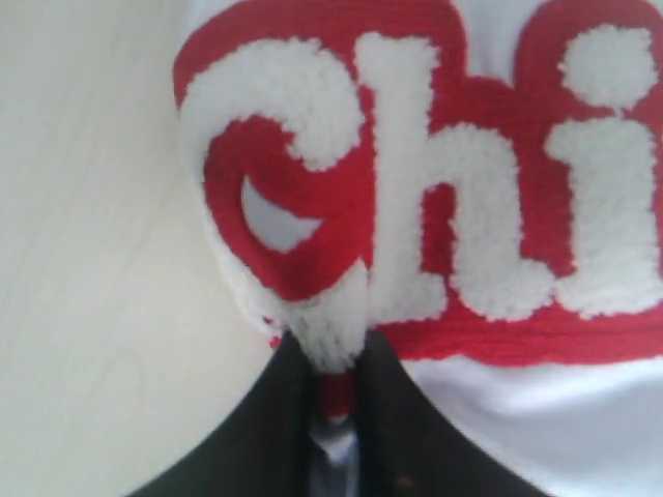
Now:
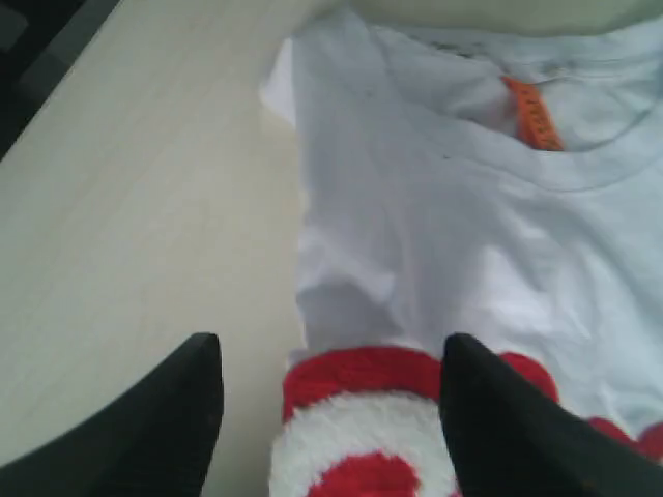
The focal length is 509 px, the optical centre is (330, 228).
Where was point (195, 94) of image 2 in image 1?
out of view
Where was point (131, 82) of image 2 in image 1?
out of view
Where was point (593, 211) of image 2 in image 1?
out of view
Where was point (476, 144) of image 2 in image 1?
out of view
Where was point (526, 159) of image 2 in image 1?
out of view
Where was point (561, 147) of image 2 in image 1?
out of view
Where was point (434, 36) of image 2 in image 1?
out of view
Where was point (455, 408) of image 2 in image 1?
on the gripper
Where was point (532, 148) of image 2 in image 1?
out of view
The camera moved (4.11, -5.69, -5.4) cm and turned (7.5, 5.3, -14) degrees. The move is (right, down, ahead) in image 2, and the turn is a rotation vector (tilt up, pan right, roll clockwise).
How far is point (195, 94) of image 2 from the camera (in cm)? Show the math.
Same point in image 1: out of view, so can't triangulate
Depth by eye ≈ 23.0 cm
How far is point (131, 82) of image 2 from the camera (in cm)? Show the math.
Same point in image 1: out of view, so can't triangulate
Depth by eye ≈ 22.6 cm
